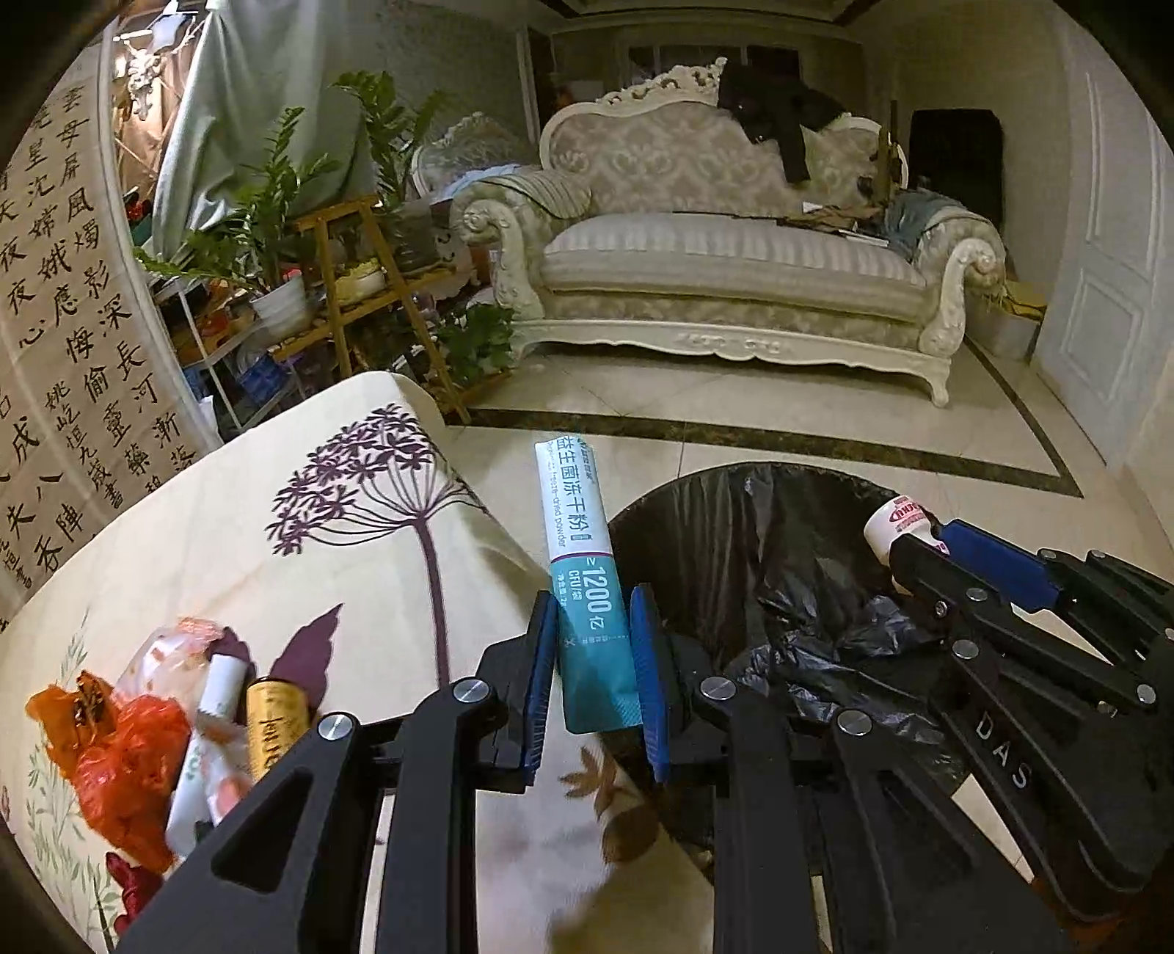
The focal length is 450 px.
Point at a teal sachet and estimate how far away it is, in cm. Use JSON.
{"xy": [582, 572], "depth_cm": 12.5}
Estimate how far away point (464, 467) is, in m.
1.23
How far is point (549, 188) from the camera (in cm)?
136.7
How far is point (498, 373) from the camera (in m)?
1.41
